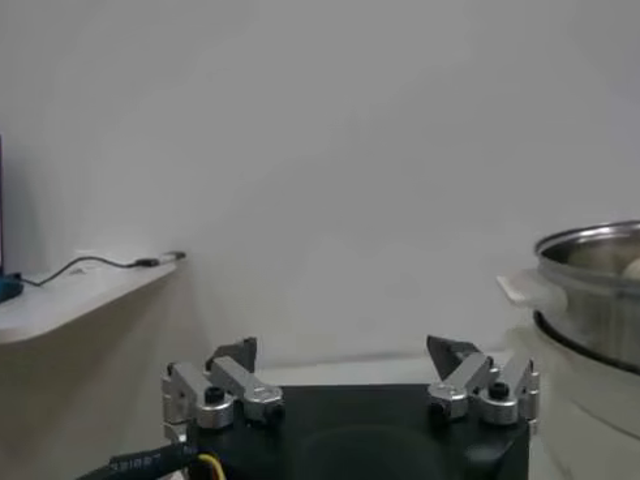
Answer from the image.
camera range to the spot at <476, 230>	68 cm
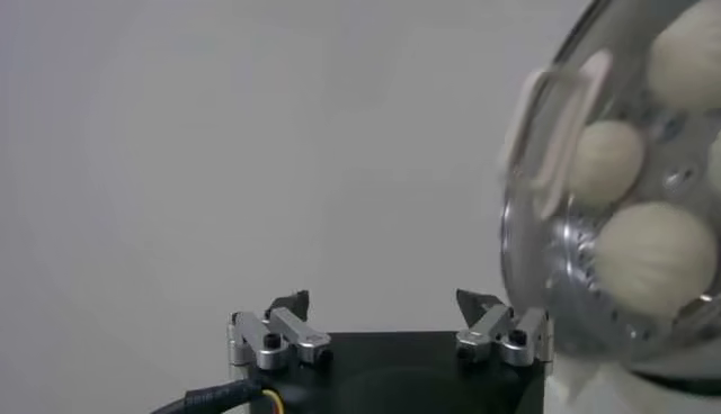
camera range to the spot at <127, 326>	60 cm
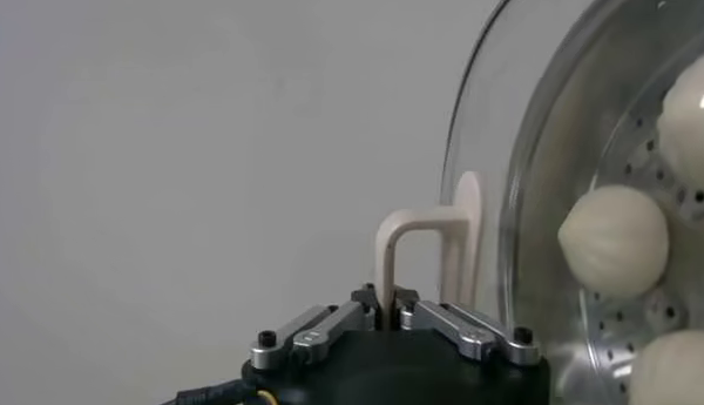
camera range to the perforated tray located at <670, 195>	25 cm
